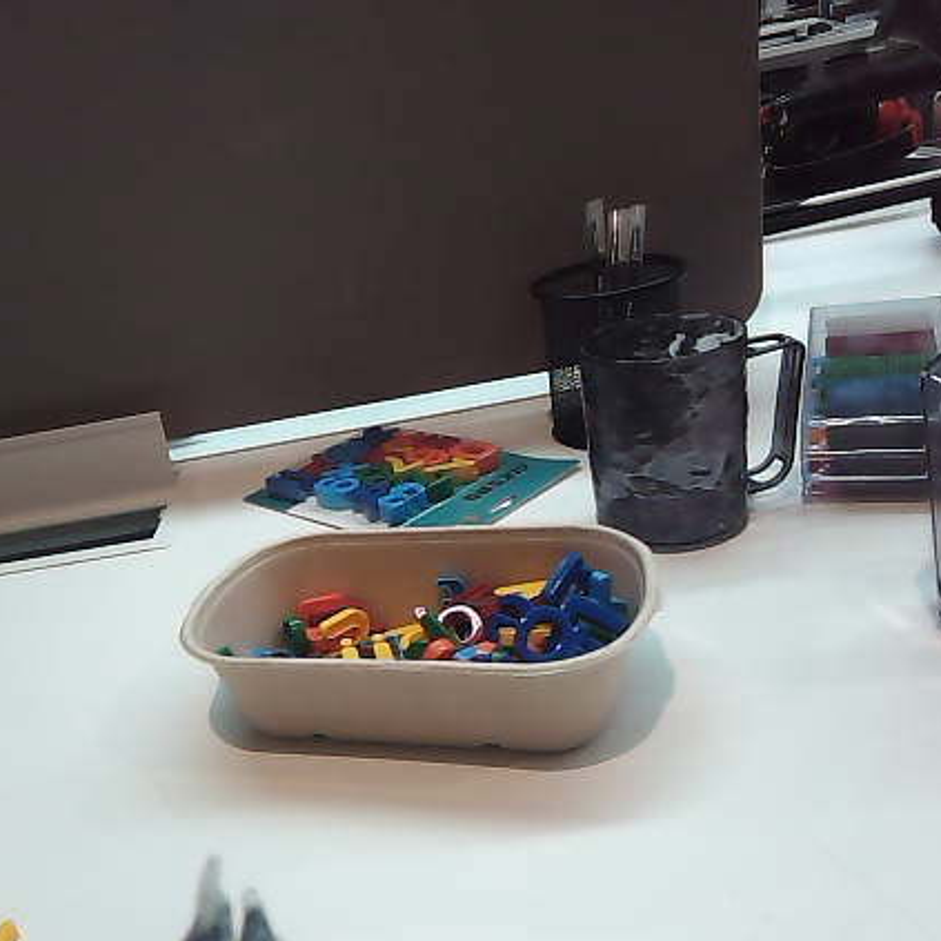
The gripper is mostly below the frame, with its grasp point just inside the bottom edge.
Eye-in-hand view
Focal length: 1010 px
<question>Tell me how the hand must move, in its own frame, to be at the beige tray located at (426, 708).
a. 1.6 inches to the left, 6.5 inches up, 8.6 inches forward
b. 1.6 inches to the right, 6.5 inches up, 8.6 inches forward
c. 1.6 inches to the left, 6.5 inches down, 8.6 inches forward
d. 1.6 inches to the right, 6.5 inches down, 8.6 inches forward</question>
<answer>d</answer>
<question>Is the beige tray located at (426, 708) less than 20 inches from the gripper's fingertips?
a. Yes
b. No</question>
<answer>a</answer>
